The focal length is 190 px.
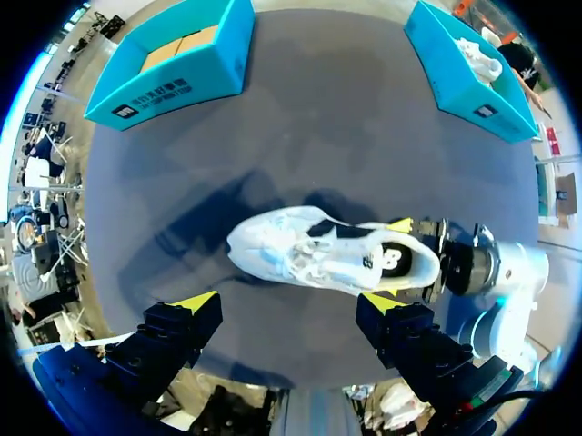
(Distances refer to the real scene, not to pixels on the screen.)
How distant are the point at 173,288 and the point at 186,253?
93mm

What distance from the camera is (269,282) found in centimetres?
31.2

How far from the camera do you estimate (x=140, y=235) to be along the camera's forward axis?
1.083 feet

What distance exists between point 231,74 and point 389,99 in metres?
0.286

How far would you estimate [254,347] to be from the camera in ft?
1.067

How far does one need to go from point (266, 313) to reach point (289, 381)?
20.1 centimetres

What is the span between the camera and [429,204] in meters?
0.281

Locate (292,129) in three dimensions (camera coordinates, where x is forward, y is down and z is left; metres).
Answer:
(0.292, -0.154, -0.005)

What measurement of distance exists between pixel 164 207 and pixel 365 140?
1.278 ft

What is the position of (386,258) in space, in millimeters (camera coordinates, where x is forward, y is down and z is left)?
(257, 53, -143)

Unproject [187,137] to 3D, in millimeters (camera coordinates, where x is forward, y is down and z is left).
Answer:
(306, -163, 195)

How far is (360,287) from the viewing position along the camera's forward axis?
0.639 feet

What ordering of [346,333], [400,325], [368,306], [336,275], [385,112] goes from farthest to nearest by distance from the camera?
[346,333]
[385,112]
[336,275]
[368,306]
[400,325]

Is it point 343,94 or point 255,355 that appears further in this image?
point 255,355

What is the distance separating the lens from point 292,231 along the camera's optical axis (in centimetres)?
23.0

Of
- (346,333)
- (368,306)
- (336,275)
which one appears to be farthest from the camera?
(346,333)

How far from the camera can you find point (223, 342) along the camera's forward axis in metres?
0.331

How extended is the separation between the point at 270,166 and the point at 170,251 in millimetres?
252

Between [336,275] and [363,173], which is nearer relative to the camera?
[336,275]

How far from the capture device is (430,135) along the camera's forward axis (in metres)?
0.270

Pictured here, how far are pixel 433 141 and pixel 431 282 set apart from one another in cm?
26.9

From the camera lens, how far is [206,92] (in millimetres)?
268

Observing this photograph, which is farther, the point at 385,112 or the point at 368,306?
the point at 385,112
